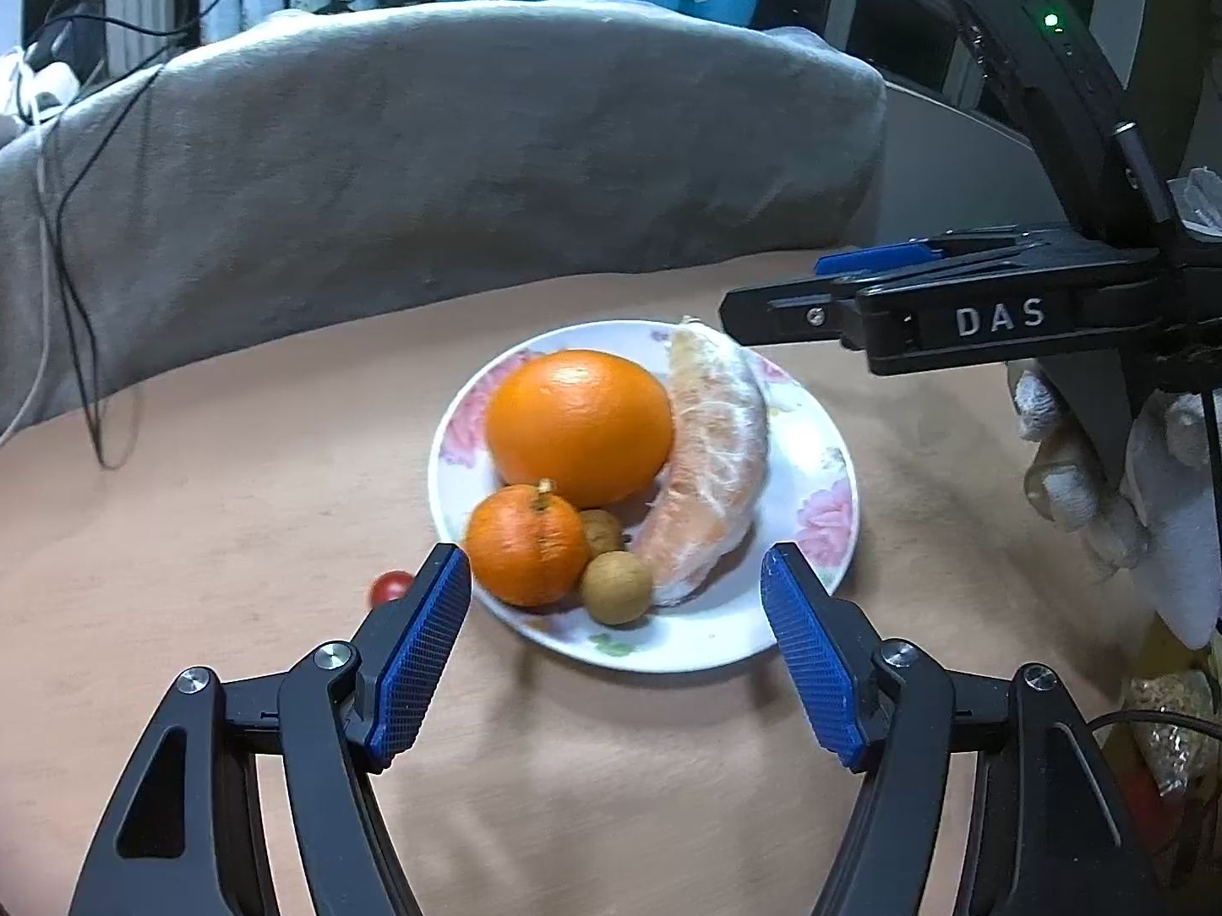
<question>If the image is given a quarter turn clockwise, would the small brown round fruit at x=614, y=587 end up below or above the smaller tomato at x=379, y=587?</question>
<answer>below</answer>
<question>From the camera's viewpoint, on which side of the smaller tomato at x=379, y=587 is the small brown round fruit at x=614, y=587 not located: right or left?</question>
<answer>left</answer>
